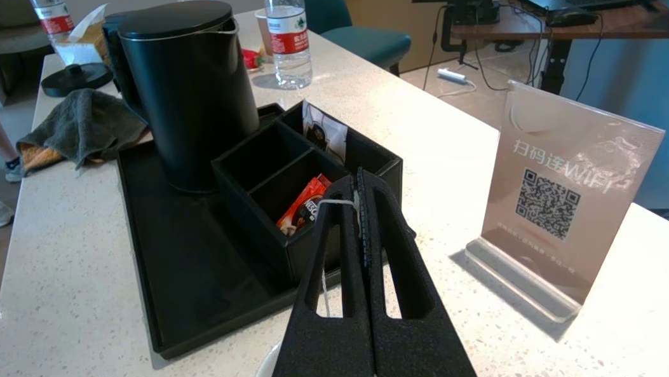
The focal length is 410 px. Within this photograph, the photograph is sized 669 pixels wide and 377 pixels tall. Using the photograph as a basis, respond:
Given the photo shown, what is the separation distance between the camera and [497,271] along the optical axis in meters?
0.358

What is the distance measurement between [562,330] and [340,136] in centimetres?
24.4

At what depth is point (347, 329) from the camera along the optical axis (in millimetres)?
77

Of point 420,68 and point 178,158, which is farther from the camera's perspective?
point 420,68

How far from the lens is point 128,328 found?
35.1cm

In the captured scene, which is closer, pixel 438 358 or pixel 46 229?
pixel 438 358

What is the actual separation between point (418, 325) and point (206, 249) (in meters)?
0.369

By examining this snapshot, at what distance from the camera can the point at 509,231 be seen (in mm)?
353

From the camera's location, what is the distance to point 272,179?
385 millimetres

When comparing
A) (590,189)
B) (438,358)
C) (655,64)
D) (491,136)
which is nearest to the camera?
(438,358)

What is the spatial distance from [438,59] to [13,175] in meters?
2.799

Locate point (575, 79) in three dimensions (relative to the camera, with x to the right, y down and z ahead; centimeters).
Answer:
(89.3, -40.4, 156.0)

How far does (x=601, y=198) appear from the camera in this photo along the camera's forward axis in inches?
10.72

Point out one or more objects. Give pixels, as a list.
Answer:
- thin white string (336,201)

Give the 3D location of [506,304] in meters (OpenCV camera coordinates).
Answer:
(0.139, 0.094, 0.333)

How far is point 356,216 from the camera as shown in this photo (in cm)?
10.9

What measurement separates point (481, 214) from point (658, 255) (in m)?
0.149

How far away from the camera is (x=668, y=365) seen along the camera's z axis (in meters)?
0.281
